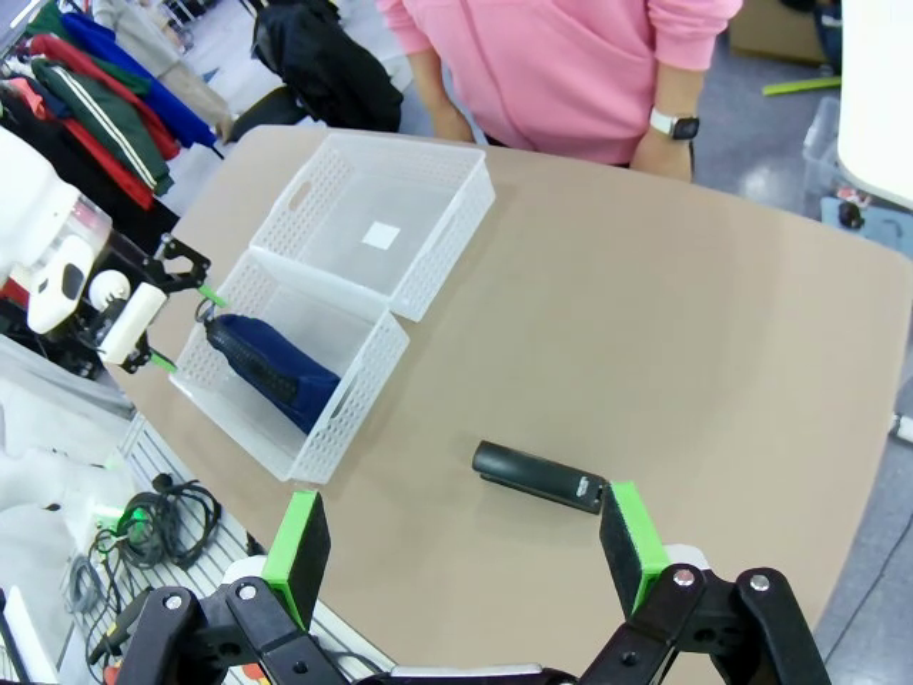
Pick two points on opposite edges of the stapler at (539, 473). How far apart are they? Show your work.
Actual size ≈ 3.2 cm
Edge pixels: (533, 494), (544, 458)
Apparent size = √((544 − 533)² + (494 − 458)²) = 38 px
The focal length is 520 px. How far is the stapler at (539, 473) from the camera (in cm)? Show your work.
Depth = focal length × actual size ÷ apparent size = 520 × 3.2 ÷ 38 = 43.8 cm
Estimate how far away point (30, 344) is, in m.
1.95
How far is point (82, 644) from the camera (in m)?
0.79
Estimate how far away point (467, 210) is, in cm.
58.1
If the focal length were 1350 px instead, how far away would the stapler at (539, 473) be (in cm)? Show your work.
Depth = focal length × actual size ÷ apparent size = 1350 × 3.2 ÷ 38 = 113.7 cm
